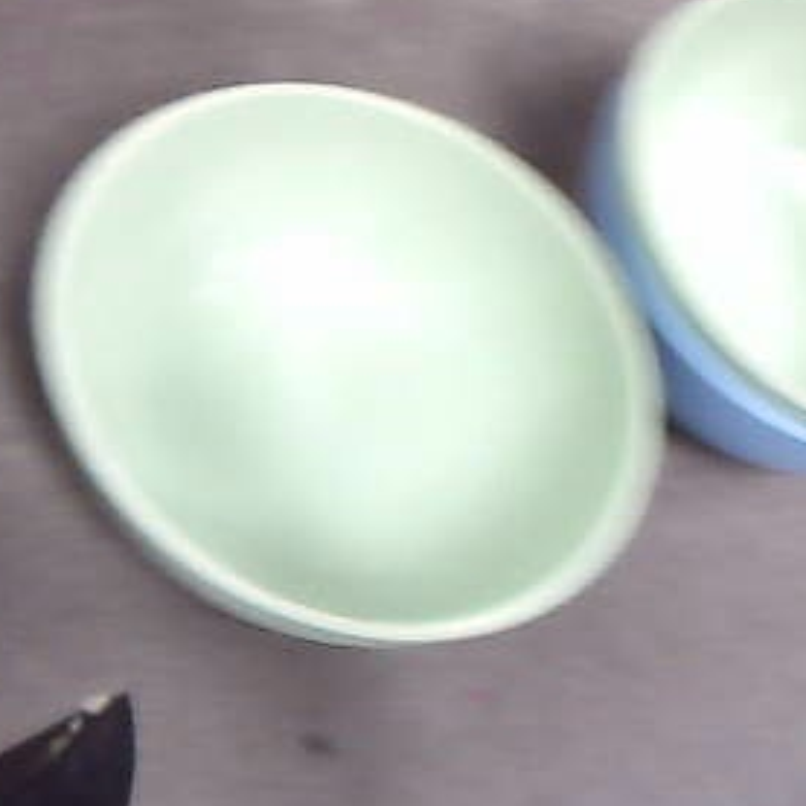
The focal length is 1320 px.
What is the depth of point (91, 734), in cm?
10.3
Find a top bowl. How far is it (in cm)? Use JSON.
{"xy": [344, 359], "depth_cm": 34.9}
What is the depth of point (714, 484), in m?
0.393
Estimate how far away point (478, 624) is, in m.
0.278
